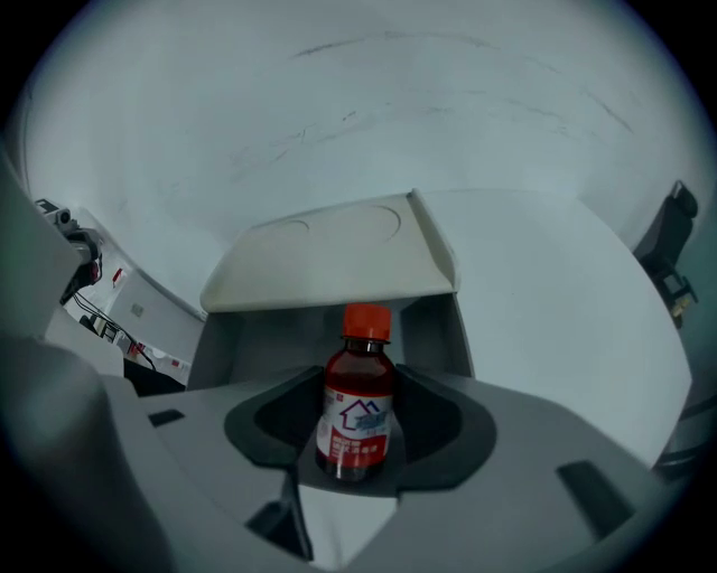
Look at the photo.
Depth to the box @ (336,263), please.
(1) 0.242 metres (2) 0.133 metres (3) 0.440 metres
(2) 0.133 metres
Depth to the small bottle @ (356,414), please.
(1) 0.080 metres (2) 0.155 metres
(1) 0.080 metres
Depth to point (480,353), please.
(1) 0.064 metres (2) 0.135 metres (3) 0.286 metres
(2) 0.135 metres
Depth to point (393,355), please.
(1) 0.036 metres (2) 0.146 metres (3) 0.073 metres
(2) 0.146 metres
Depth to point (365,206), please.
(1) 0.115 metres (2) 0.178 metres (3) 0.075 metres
(2) 0.178 metres
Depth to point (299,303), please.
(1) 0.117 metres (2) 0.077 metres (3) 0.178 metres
(1) 0.117 metres
